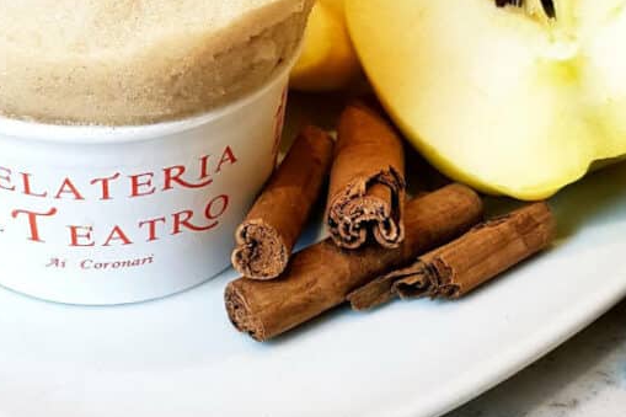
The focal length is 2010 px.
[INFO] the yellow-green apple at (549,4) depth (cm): 41
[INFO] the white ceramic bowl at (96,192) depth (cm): 36
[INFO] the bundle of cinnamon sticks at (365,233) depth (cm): 38
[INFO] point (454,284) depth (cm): 37
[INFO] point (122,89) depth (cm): 35
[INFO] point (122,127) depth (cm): 36
